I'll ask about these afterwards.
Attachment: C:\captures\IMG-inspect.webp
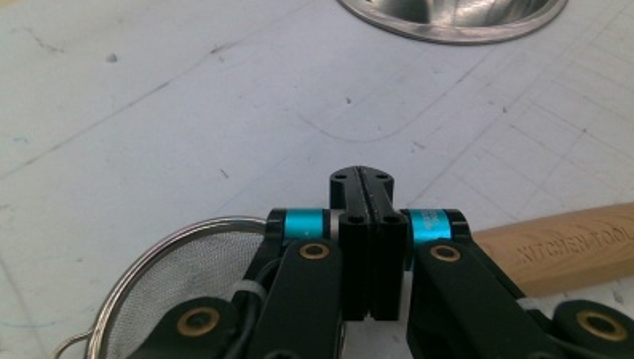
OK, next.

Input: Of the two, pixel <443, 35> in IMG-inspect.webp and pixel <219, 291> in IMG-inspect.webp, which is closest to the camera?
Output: pixel <219, 291> in IMG-inspect.webp
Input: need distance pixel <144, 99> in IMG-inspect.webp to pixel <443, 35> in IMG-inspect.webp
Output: 15.4 centimetres
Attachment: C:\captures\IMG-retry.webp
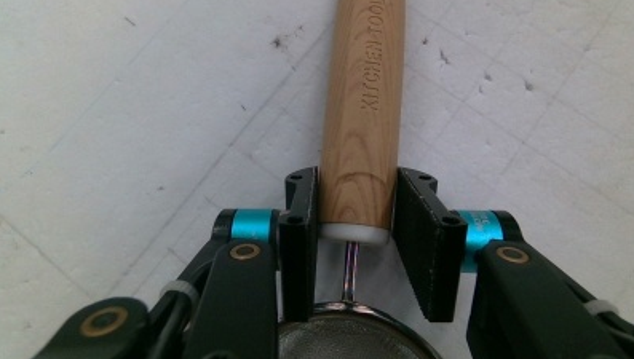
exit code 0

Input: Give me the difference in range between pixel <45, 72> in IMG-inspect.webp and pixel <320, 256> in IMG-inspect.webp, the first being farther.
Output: 11.6 centimetres
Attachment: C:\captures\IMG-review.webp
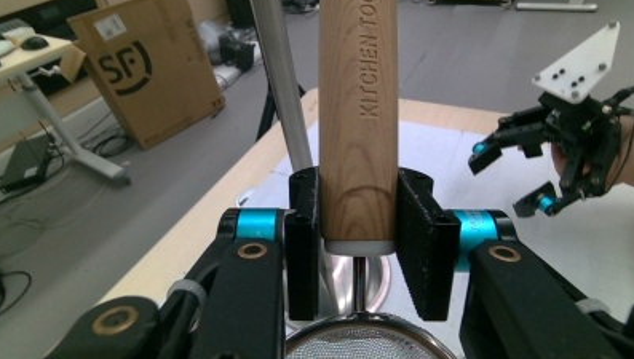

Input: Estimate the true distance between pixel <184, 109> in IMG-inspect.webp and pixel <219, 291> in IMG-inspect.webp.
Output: 9.6 centimetres
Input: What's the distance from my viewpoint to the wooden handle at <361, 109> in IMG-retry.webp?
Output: 8.7 centimetres
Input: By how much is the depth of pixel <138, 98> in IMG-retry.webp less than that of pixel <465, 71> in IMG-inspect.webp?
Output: 4.6 centimetres
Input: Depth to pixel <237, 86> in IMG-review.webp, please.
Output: 213.6 centimetres
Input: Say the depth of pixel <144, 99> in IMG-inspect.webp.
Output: 16.6 centimetres
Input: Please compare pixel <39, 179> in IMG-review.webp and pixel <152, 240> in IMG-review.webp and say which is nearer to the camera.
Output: pixel <152, 240> in IMG-review.webp
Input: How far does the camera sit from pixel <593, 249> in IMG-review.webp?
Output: 38.0 centimetres
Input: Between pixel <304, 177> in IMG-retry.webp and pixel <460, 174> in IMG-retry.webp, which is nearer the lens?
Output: pixel <304, 177> in IMG-retry.webp
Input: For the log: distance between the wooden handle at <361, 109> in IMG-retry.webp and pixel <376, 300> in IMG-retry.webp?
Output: 5.9 centimetres
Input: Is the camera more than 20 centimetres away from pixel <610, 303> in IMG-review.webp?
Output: yes
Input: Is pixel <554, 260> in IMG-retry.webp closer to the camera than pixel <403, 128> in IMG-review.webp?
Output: yes
